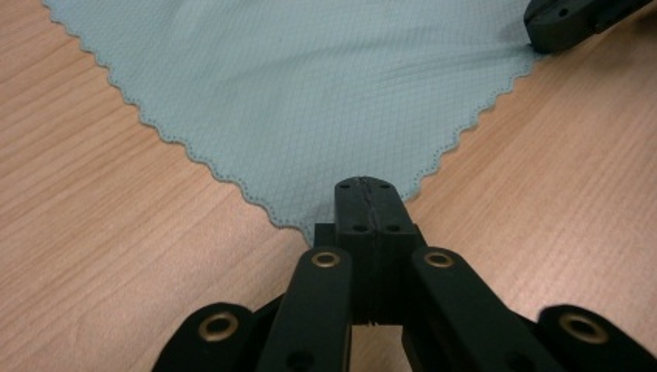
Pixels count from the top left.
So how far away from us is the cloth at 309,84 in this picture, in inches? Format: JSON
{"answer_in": 5.5}
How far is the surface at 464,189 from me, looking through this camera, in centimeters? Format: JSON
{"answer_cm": 11.8}
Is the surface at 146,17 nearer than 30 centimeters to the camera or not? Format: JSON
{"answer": true}
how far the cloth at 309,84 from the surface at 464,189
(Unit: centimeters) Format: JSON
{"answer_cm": 7.4}
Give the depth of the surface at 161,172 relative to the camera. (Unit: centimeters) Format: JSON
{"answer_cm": 12.1}
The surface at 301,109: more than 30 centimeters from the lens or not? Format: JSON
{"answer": false}
